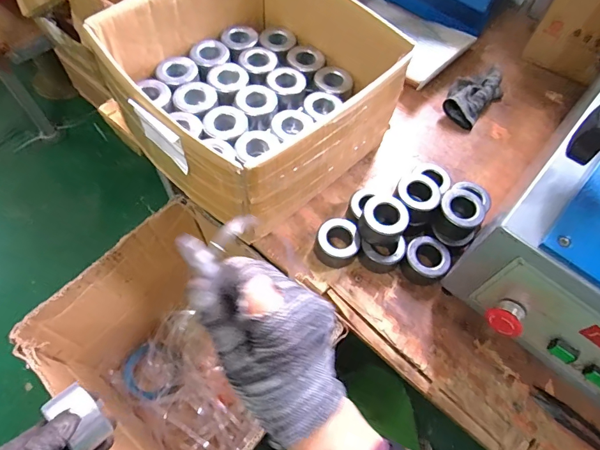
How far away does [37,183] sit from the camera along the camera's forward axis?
1333mm

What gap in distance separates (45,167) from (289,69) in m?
1.16

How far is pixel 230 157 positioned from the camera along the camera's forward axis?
524 millimetres

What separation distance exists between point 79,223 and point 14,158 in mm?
337

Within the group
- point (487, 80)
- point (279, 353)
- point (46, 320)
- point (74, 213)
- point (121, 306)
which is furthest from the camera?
point (74, 213)

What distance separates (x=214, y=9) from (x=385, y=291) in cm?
51.0

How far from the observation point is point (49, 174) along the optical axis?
134.3 cm

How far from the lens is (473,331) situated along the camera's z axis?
512 mm

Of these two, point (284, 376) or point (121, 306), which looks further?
point (121, 306)

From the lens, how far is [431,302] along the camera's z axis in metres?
0.53

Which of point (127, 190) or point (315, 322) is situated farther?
point (127, 190)

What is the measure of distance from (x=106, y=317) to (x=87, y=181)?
0.91 meters

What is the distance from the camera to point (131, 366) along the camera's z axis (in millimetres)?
724

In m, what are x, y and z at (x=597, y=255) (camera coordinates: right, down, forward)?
(0.287, 0.029, 0.369)

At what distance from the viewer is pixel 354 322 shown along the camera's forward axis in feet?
1.67

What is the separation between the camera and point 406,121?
0.69m

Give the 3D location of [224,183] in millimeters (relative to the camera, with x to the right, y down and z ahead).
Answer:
(-85, -47, 430)

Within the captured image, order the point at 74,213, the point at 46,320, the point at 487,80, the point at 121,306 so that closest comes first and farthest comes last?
the point at 46,320 → the point at 121,306 → the point at 487,80 → the point at 74,213

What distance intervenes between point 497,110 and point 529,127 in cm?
6.3

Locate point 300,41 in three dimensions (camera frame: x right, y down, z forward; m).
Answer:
(0.002, -0.316, 0.659)

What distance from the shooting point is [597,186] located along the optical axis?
0.38 meters

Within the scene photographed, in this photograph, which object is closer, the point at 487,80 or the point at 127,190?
the point at 487,80

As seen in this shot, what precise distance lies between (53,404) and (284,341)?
0.28 meters
